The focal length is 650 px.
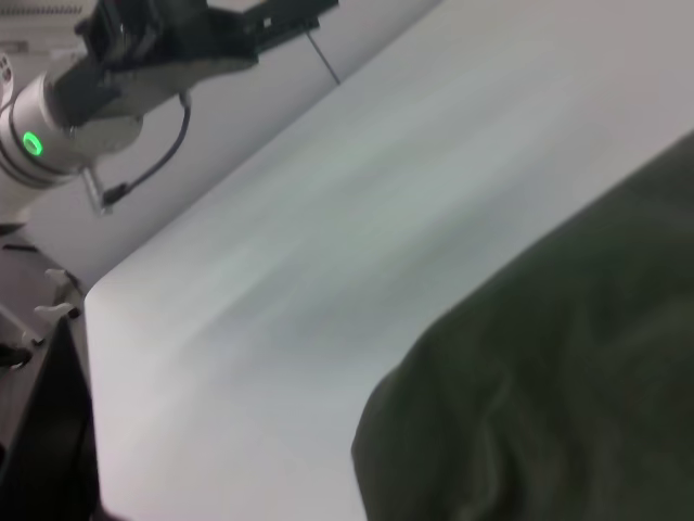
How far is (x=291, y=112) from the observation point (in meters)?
0.825

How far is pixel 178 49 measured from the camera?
0.326m

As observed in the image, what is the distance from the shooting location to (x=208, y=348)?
515 millimetres

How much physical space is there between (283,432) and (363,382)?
0.187ft

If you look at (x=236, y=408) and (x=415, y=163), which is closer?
(x=236, y=408)

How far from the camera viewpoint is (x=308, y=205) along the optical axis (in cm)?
60.5

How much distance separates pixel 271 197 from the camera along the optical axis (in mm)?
674

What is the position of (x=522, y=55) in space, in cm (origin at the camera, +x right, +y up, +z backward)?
(14.7, 18.2, -57.8)

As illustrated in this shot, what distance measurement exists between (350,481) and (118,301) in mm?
453

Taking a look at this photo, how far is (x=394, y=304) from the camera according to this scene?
41.6 centimetres

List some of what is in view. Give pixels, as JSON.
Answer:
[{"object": "shirt", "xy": [565, 369]}]

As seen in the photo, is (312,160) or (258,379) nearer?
(258,379)

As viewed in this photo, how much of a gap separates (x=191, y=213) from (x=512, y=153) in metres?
0.437

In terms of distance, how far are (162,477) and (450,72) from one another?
0.447m

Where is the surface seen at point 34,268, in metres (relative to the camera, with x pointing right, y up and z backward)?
(-1.436, -0.021, -2.987)

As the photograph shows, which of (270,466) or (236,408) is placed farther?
(236,408)

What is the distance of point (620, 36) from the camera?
19.77 inches

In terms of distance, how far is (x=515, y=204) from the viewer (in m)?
0.420
